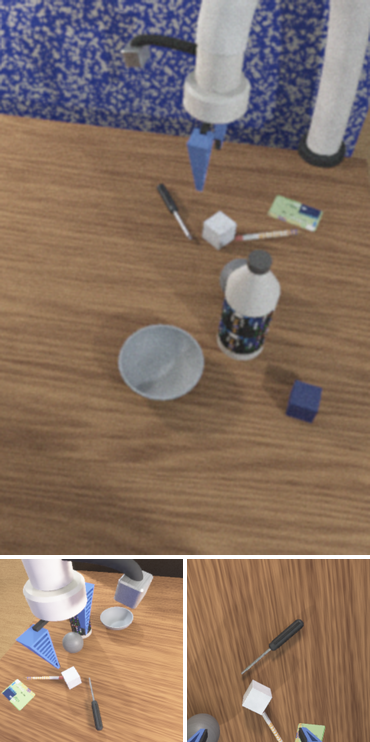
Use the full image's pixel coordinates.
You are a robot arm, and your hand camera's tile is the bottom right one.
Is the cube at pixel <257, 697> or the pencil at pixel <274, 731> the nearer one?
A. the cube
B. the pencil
A.

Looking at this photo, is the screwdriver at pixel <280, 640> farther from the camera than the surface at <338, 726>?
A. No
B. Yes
A.

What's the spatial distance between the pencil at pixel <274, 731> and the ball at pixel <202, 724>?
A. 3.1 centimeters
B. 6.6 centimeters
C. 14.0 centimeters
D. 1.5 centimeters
C.

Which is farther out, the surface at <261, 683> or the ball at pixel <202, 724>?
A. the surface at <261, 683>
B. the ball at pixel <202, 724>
A.

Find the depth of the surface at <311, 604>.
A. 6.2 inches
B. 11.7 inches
B.

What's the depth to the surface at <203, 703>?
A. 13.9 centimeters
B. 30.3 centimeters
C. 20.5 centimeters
B.

